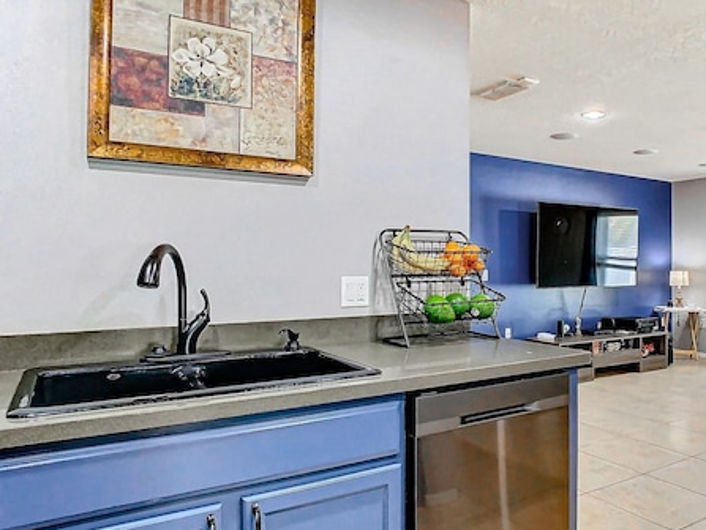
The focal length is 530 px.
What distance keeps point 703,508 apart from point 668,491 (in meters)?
0.22

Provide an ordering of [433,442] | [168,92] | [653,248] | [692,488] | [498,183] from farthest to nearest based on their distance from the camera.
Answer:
[653,248] > [498,183] > [692,488] > [168,92] > [433,442]

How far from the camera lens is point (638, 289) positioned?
22.5 ft

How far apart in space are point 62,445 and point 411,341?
1.25m

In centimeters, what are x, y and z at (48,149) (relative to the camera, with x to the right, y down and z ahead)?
(-88, -34, 165)

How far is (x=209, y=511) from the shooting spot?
47.9 inches

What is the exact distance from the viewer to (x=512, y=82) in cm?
330

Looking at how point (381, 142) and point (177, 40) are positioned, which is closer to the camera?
point (177, 40)

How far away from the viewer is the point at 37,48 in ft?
5.38

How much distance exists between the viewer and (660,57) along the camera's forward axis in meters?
2.83

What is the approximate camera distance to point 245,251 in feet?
6.23

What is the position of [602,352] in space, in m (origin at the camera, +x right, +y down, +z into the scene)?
(2.88, 1.01, 5.84)

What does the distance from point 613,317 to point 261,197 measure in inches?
234

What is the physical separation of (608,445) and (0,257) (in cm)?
362

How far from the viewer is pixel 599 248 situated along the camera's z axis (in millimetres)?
6131

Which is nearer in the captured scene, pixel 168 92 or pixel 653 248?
pixel 168 92

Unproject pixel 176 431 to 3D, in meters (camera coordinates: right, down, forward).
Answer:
(-0.38, 0.37, 1.20)

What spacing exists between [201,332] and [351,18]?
130cm

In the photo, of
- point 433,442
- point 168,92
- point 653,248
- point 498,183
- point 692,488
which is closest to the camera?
point 433,442

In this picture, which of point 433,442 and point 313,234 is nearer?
point 433,442

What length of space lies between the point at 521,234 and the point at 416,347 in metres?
4.36

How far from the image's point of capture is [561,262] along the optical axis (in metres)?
5.89

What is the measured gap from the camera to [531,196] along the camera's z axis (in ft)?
19.6
